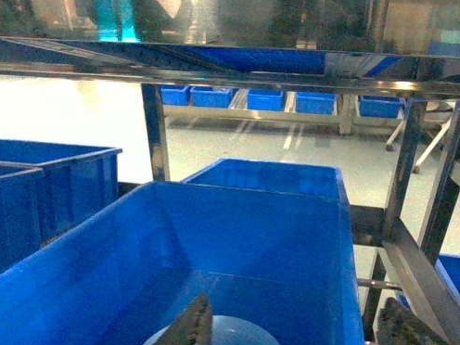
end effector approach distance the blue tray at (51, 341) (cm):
20
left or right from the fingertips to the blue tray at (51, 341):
left
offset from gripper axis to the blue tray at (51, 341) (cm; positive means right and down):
-24, 24
